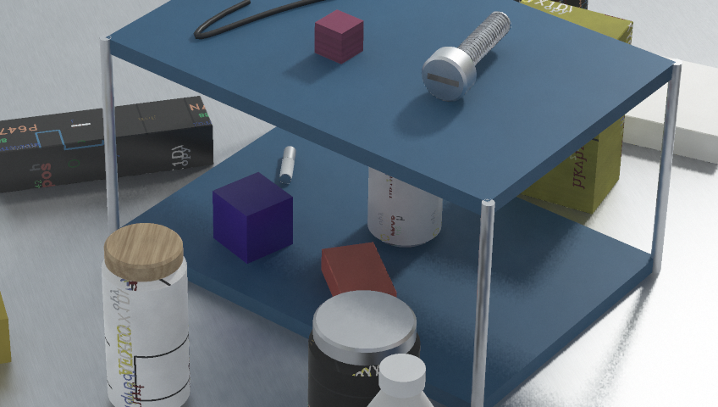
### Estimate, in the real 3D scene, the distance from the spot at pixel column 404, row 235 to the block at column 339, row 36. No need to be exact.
0.2 m

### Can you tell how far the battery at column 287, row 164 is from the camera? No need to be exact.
2.1 m

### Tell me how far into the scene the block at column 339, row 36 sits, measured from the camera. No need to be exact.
1.9 m

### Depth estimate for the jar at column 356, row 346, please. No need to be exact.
1.7 m

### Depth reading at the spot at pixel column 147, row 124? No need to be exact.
2.1 m

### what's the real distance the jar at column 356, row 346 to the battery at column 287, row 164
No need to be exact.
0.4 m

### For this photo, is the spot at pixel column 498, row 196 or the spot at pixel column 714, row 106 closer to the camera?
the spot at pixel column 498, row 196

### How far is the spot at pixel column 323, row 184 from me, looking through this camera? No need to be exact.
2.1 m

